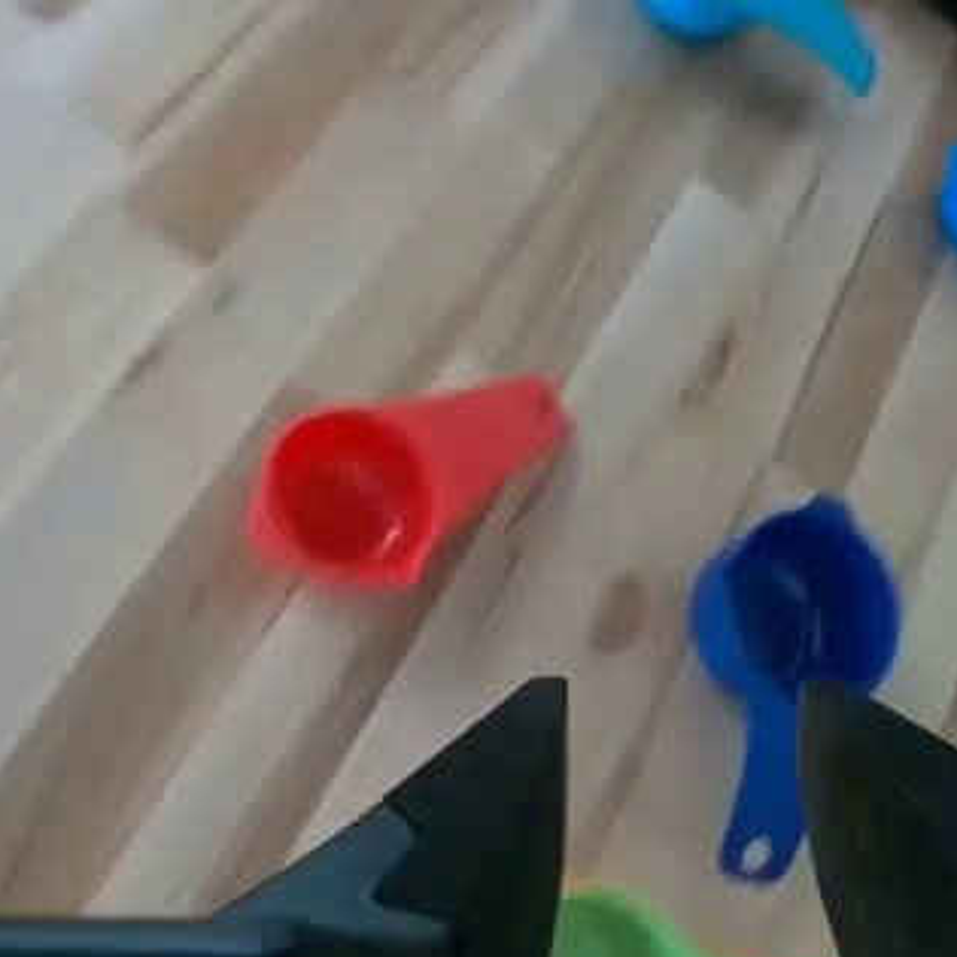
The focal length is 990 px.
A gripper closing on the red plastic cup @ (381, 472) needs an opening of about 5.8 cm.
Physically, the red plastic cup @ (381, 472) is about 9.5 cm in length.
Between the dark blue cup @ (794, 606) and the red plastic cup @ (381, 472), the one lying at greater depth is the dark blue cup.
Going straight from the red plastic cup @ (381, 472) to the dark blue cup @ (794, 606) covers 17.4 cm.
